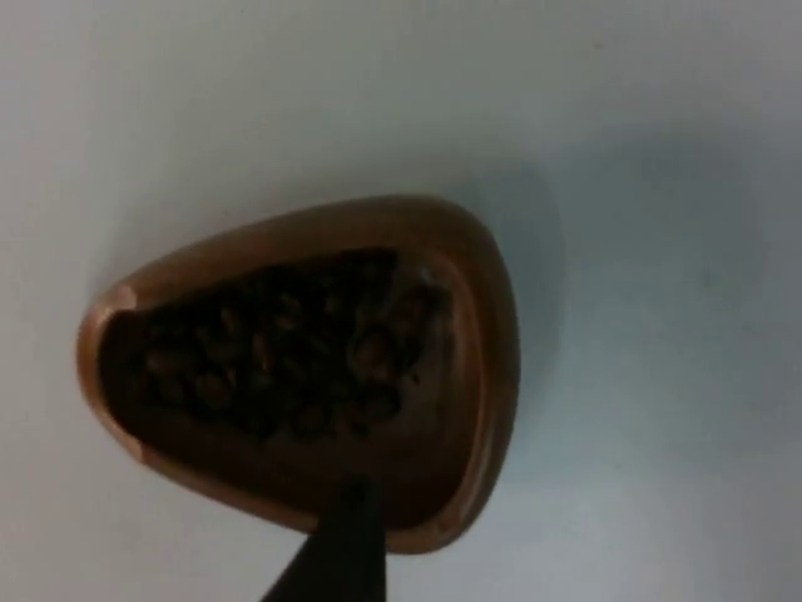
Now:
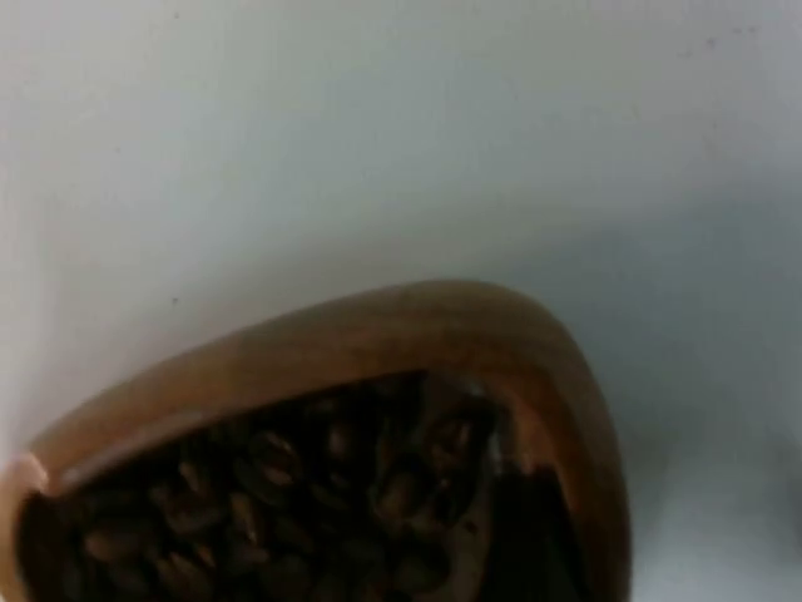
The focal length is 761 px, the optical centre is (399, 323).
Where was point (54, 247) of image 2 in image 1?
[152, 174]
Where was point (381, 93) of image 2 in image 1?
[387, 75]
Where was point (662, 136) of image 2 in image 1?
[576, 113]
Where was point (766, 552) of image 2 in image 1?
[641, 409]
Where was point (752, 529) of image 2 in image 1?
[631, 392]
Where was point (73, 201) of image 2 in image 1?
[167, 141]
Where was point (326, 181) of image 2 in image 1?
[346, 134]
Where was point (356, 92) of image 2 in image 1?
[370, 73]
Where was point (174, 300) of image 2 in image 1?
[234, 215]
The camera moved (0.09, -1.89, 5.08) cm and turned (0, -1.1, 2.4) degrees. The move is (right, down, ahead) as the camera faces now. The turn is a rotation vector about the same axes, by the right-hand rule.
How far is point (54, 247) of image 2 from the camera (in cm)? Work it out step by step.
In image 1: (152, 174)
Lens distortion: small
Corrected for the turn = (152, 174) rotated by (0, 1.1, -2.4) degrees = (162, 185)
Parallax in x = 162 - 54 = 108 px
Pixels from centre = 162 - 399 = -237 px
Depth = (focal length * move right - pixels from centre * move ahead) / parallax = (761 * 0.09 - (-237) * 5.08) / 108 = (68.49 - (-1203.96)) / 108 = 1272.45 / 108 = 11.8 cm
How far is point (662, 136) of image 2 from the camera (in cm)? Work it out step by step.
In image 1: (576, 113)
Lens distortion: small
Corrected for the turn = (576, 113) rotated by (0, 1.1, -2.4) degrees = (582, 104)
Parallax in x = 582 - 662 = -80 px
Pixels from centre = 582 - 399 = 183 px
Depth = (focal length * move right - pixels from centre * move ahead) / parallax = (761 * 0.09 - 183 * 5.08) / (-80) = (68.49 - 929.64) / (-80) = -861.15 / (-80) = 10.8 cm
